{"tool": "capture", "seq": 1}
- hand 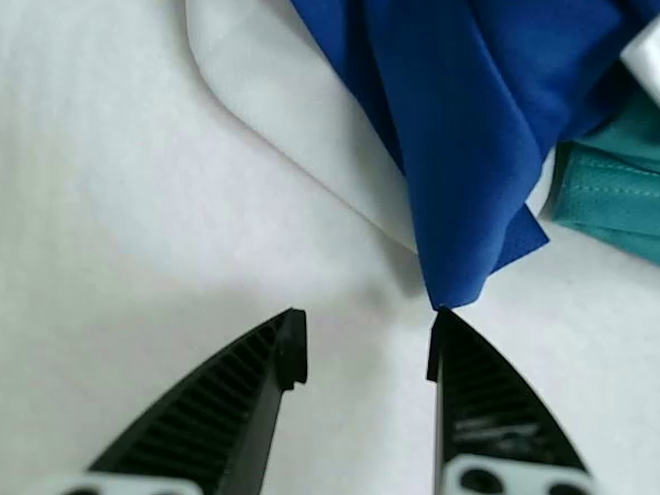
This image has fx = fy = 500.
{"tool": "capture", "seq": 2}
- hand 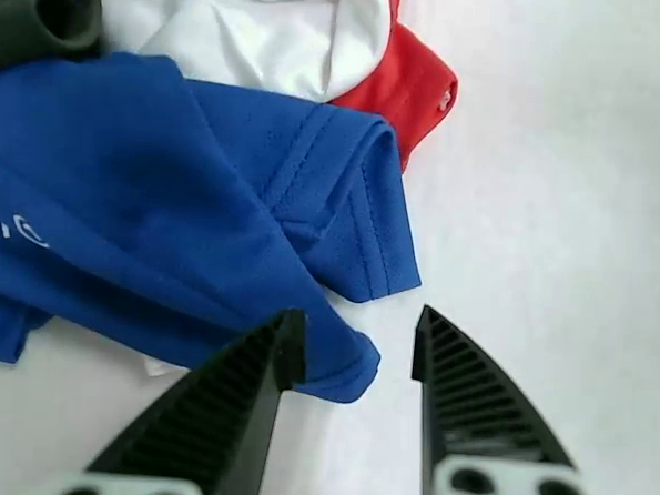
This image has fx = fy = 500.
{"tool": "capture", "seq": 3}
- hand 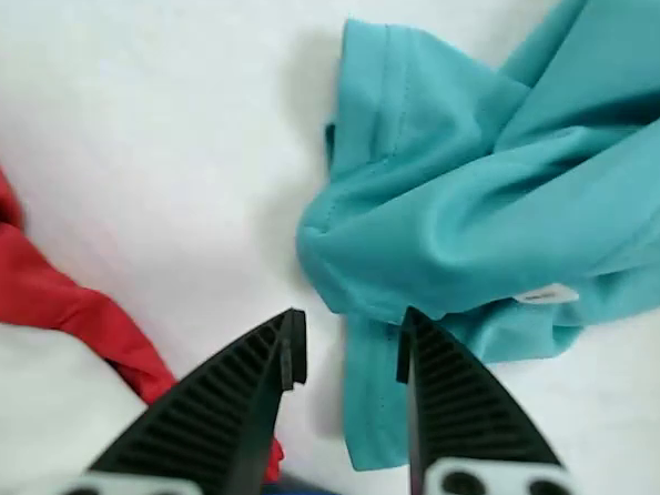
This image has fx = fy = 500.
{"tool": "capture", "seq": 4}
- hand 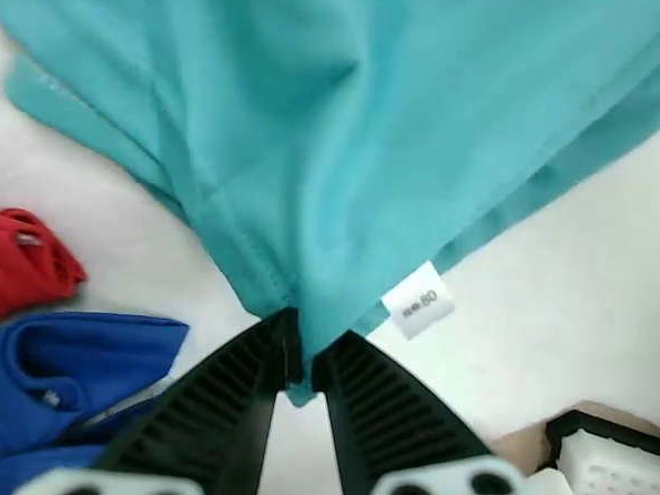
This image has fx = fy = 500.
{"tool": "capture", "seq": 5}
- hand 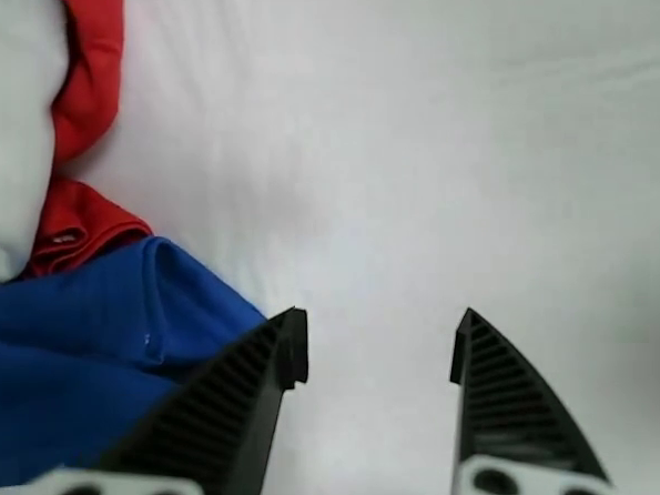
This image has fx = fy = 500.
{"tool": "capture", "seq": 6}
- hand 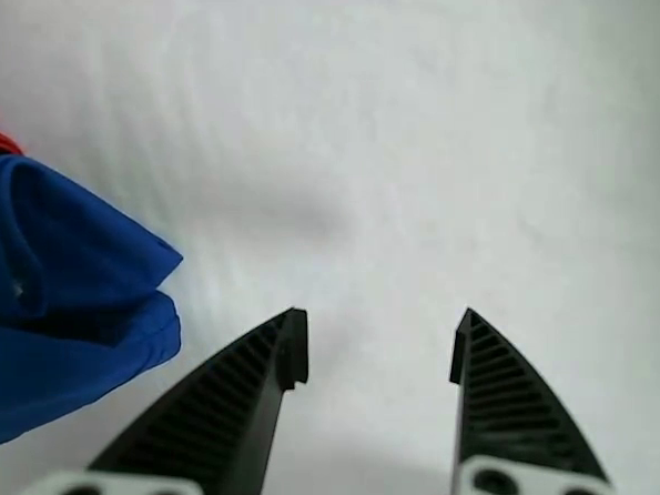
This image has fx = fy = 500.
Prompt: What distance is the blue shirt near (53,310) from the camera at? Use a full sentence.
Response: The blue shirt near (53,310) appears at a camera distance of 14.7 centimeters.

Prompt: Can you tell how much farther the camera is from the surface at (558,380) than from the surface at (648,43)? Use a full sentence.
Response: The surface at (558,380) sits deeper in the scene than the surface at (648,43), by 4.3 centimeters.

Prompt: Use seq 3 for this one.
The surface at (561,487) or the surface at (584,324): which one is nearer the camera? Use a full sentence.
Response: Weighing the surface at (561,487) against the surface at (584,324) for camera distance, the nearer is the surface at (561,487).

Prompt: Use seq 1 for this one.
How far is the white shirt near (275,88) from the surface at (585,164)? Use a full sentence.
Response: The estimated distance from the surface at (585,164) to the white shirt near (275,88) is 9.3 centimeters.

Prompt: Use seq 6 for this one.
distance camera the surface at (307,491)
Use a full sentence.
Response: The surface at (307,491) lies at roughly 20.3 centimeters from the camera.

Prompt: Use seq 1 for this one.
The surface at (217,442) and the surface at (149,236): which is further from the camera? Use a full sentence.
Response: Looking at the surface at (217,442) and the surface at (149,236), the one further back is the surface at (149,236).

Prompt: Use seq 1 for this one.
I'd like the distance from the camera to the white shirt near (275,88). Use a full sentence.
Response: The distance from the camera to the white shirt near (275,88) is 15.2 centimeters.

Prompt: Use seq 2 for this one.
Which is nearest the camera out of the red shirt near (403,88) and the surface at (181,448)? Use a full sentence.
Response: Looking at the red shirt near (403,88) and the surface at (181,448), the camera sits closer to the surface at (181,448).

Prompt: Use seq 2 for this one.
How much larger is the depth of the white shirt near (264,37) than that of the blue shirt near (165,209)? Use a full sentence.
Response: The white shirt near (264,37) sits deeper in the scene than the blue shirt near (165,209), by 2.5 centimeters.

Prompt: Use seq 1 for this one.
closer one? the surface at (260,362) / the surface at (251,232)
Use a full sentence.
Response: Depth-wise, of the surface at (260,362) and the surface at (251,232), the nearer is the surface at (260,362).

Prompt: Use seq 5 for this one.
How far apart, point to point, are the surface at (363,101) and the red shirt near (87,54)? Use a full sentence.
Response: In the real scene, the surface at (363,101) and the red shirt near (87,54) are separated by 8.7 centimeters, point to point.

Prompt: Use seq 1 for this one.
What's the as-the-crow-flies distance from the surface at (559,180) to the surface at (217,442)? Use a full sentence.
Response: Taking depth into account, the surface at (559,180) and the surface at (217,442) are 11.9 centimeters apart.

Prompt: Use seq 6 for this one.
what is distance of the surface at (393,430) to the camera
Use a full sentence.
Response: The camera is separated from the surface at (393,430) by 19.1 centimeters.

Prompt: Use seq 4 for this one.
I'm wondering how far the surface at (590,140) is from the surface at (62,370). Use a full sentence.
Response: The surface at (62,370) and the surface at (590,140) sit about 18.4 centimeters from each other.

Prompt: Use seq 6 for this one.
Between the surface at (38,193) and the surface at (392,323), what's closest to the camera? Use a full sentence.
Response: From the camera's viewpoint, the closer of the surface at (38,193) and the surface at (392,323) is the surface at (38,193).

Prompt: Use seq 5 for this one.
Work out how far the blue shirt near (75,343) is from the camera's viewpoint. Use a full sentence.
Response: The range from the camera to the blue shirt near (75,343) is 15.5 centimeters.

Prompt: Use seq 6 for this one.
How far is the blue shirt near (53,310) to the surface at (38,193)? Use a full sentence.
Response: The 3D distance between the blue shirt near (53,310) and the surface at (38,193) comes to 3.6 centimeters.

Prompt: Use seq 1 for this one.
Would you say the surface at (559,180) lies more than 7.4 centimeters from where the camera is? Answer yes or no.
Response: yes

